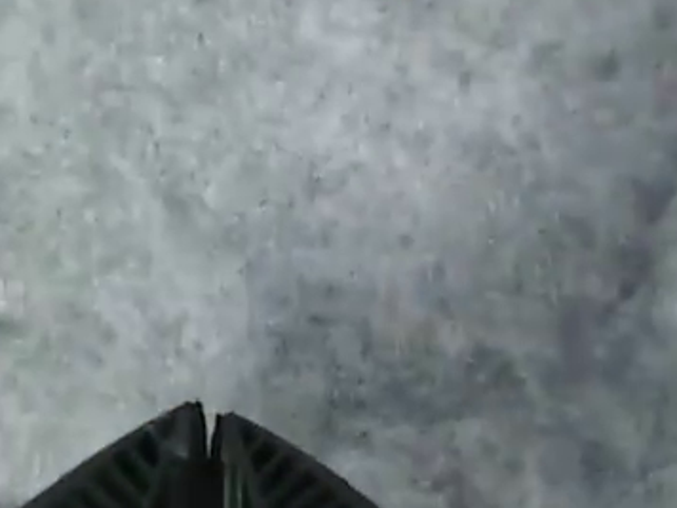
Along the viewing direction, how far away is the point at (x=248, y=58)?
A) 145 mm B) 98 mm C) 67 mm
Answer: A) 145 mm
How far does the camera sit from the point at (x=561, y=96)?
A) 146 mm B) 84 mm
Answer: A) 146 mm
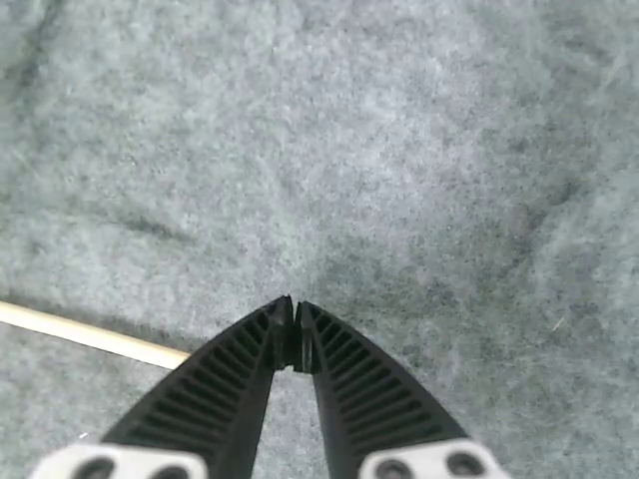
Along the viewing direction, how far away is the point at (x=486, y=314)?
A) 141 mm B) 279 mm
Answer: A) 141 mm
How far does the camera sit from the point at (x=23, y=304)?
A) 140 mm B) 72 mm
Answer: A) 140 mm
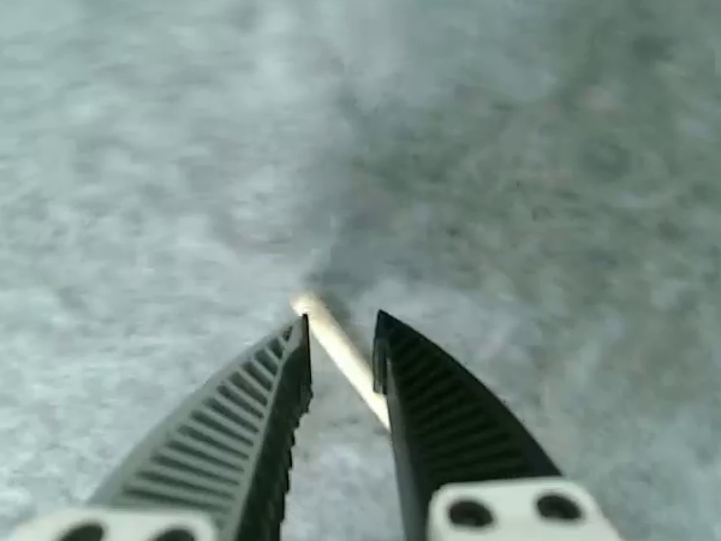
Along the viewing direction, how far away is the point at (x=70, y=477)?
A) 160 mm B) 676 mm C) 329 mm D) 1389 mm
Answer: A) 160 mm
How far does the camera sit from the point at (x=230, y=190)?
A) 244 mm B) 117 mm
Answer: B) 117 mm
